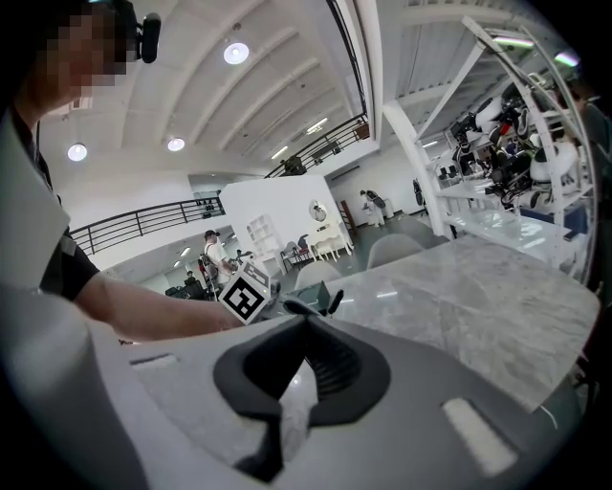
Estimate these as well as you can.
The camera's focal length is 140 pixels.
**Question:** For this image, determine the depth of the surface at (173, 281). (Unit: cm) Don't use digits.
**Answer:** Five hundred ninety-three centimetres.

**Question:** Checking: how far is the surface at (360, 186) from my camera right now? (Unit: cm) Don't use digits.
**Answer:** Five hundred forty-eight centimetres.

**Question:** How much distance separates the camera from the surface at (382, 189)? (Unit: cm) Don't use digits.
**Answer:** Five hundred twenty-three centimetres.

